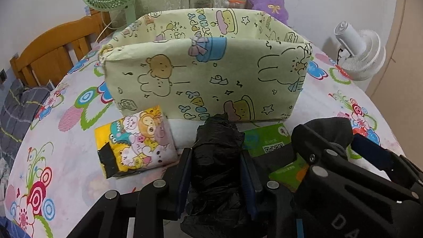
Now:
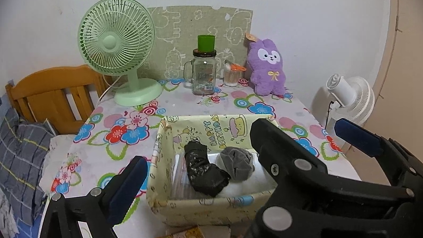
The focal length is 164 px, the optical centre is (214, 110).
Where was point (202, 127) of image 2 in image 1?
[186, 21]
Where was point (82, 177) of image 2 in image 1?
[65, 96]
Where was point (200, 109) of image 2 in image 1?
hidden
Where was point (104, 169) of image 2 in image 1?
[86, 86]
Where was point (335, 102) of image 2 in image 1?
[344, 50]
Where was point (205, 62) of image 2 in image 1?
out of view
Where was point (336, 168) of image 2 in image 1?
[350, 92]
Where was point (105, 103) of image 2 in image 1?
[102, 43]
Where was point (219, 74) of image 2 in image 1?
hidden
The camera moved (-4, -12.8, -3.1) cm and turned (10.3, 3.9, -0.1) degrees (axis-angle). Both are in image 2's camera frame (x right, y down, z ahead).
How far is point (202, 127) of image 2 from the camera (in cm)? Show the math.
Same point in image 1: (186, 21)
Lens distortion: too large to triangulate
Estimated depth ~ 27.8 cm
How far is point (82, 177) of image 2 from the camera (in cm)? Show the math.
Same point in image 1: (65, 96)
Lens distortion: too large to triangulate
Estimated depth ~ 23.9 cm
